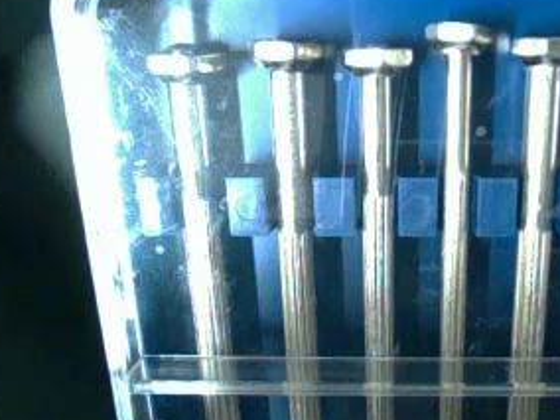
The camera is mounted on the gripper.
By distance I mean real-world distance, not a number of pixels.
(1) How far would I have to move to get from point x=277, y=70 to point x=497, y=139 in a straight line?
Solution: Straight line: 2.4cm.
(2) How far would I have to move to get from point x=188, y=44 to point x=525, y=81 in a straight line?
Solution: I get 3.5cm.
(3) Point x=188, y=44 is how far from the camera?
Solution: About 7.0cm.
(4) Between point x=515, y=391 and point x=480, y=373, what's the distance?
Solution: It's about 0.4cm.
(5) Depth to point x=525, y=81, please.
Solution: The camera is 6.4cm from point x=525, y=81.
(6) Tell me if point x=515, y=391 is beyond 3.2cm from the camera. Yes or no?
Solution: Yes
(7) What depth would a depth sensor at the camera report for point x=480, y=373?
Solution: That's 6.9cm.
